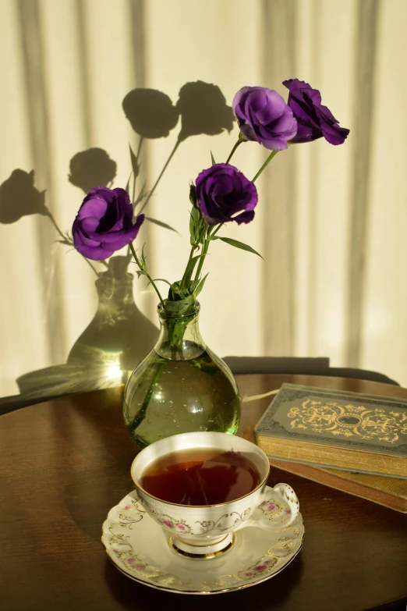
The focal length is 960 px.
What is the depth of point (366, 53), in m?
1.033
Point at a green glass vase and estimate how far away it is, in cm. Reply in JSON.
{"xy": [179, 385], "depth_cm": 78.5}
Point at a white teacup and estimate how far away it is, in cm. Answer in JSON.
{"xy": [224, 515], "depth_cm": 65.5}
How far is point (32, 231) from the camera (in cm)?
100.5
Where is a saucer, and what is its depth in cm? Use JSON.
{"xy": [197, 574], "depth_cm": 66.1}
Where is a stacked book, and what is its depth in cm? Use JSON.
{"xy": [340, 440], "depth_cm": 77.4}
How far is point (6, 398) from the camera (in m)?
1.064
